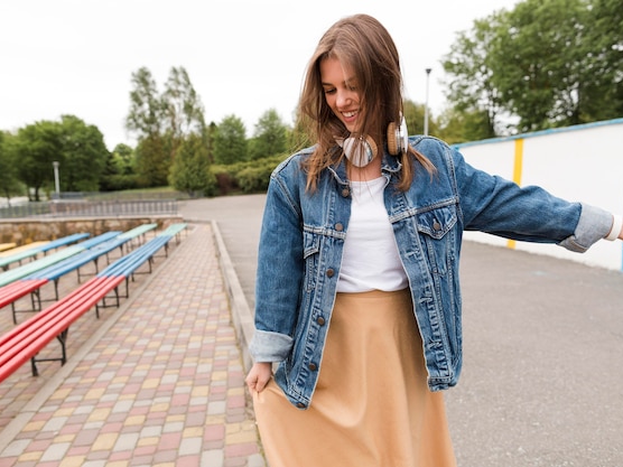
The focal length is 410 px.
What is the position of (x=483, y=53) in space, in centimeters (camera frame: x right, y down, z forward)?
(1151, -1210, 2821)

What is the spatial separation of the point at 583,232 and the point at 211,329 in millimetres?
4051

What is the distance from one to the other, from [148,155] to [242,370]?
1887 inches

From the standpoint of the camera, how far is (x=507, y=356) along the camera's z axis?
3708mm

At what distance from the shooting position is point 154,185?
48.1 metres

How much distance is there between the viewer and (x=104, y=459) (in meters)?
2.39

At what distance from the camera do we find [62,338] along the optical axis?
12.3 ft

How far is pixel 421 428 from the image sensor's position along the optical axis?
1.36 metres

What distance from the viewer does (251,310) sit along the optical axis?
485cm

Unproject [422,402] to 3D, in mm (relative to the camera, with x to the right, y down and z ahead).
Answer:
(358, 544, 1346)

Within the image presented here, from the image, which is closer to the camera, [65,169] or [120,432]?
[120,432]

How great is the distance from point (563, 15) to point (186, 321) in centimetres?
2647

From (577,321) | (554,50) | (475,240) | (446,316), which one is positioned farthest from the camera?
(554,50)

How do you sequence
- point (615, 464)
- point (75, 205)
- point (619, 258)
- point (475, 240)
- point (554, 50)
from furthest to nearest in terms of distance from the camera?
point (554, 50) > point (75, 205) > point (475, 240) > point (619, 258) > point (615, 464)

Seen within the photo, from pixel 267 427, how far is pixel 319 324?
395 mm

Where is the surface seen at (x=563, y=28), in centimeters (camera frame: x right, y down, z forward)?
(1350, -1102, 2276)

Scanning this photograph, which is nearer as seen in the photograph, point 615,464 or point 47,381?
point 615,464

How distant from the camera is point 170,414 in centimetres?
287

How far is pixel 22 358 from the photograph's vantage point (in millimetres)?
2893

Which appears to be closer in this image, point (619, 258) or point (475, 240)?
point (619, 258)

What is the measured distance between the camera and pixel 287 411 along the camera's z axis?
4.25 feet

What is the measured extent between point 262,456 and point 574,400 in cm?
220

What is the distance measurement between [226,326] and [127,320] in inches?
53.5
